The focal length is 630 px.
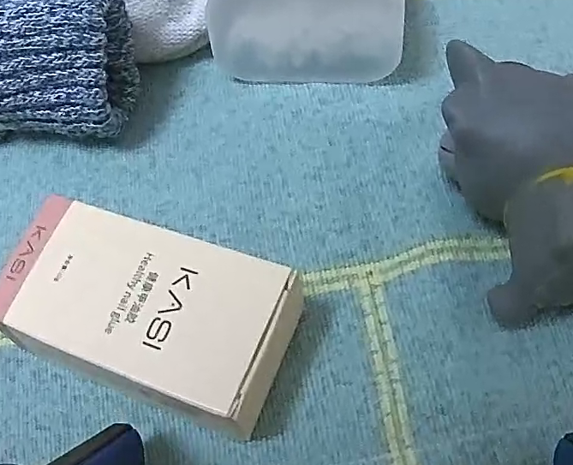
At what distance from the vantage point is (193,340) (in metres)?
0.15

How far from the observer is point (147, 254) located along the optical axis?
6.32 inches

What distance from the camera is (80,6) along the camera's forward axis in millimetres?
181

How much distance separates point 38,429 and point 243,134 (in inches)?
4.46

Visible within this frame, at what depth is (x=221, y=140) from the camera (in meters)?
0.21

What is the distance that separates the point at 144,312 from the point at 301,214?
0.06 metres

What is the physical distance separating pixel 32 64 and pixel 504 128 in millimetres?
142

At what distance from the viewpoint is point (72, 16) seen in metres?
0.18

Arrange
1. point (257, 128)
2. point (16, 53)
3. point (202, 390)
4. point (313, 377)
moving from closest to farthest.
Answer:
point (202, 390) < point (313, 377) < point (16, 53) < point (257, 128)

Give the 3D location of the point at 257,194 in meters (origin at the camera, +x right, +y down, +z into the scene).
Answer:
(-0.009, -0.012, 0.197)

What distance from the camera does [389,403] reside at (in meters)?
0.16

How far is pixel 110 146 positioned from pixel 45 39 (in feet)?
0.15

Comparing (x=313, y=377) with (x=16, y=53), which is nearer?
(x=313, y=377)

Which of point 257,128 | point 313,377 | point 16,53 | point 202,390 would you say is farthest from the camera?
point 257,128

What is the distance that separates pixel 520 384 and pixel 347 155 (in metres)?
0.09

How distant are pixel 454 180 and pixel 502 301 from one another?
0.04m

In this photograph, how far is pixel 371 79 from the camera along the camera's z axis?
21.5 cm

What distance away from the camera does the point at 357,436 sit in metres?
0.15

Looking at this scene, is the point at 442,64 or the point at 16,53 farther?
the point at 442,64

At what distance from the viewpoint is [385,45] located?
20.3cm

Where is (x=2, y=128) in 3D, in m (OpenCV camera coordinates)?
(-0.102, -0.039, 0.211)

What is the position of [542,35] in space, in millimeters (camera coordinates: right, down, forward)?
(98, -79, 229)
